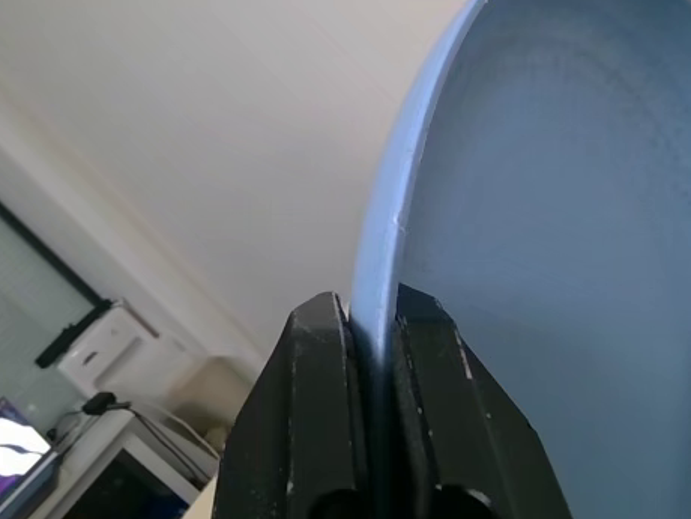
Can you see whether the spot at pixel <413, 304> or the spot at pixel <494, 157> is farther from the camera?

the spot at pixel <494, 157>

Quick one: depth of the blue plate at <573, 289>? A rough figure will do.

147 mm

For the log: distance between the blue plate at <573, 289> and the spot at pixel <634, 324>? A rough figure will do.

36 mm

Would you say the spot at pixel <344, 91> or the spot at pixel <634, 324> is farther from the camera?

the spot at pixel <344, 91>

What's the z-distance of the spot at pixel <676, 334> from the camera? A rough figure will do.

189 mm

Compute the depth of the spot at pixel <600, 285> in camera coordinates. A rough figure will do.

157 mm

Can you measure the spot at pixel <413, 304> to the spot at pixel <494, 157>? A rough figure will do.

63 mm

